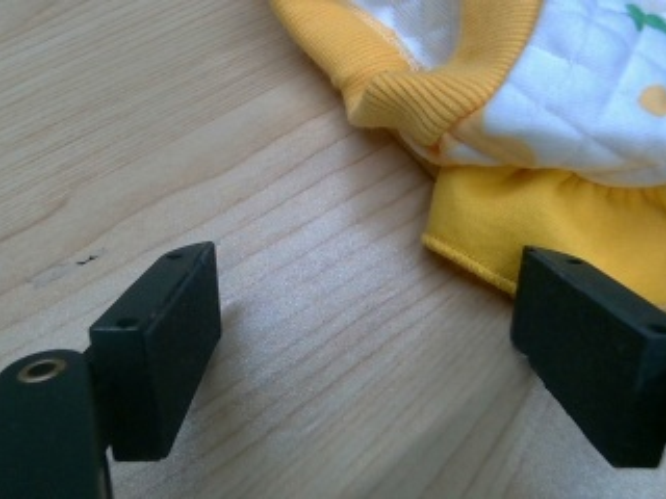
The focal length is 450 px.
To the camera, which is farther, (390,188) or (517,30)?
(390,188)

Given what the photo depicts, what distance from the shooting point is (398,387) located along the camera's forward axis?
10.0 centimetres

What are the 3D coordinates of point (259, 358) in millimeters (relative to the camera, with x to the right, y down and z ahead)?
(-17, 25, 102)

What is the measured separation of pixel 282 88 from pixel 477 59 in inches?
2.53

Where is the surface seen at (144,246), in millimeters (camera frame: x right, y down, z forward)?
(-48, -1, 115)

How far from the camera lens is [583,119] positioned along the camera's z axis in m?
0.091

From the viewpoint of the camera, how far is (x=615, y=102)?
0.091 m

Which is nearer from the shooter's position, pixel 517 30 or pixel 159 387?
pixel 159 387

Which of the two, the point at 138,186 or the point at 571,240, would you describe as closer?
the point at 571,240

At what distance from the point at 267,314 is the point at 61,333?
0.048 meters

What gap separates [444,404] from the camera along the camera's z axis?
98 mm

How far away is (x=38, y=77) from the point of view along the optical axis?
14.4cm

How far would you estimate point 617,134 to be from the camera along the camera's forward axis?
0.091 meters

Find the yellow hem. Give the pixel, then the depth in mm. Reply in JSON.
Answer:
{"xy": [600, 223], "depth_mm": 92}

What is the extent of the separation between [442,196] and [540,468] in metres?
0.062

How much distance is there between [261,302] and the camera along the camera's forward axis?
10.8cm

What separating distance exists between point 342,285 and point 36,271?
0.250 ft

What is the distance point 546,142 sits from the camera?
9.3 cm
